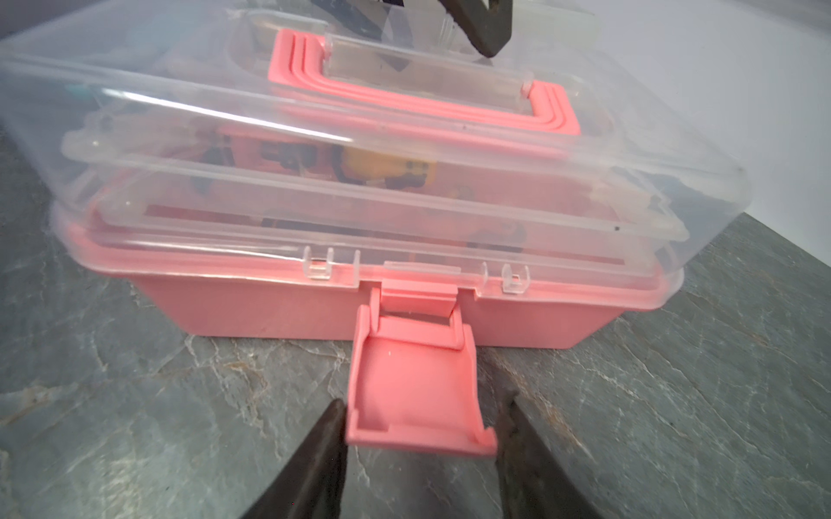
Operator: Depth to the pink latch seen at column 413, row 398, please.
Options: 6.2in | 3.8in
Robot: 3.8in
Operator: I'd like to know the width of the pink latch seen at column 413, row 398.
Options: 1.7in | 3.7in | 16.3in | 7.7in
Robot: 1.7in
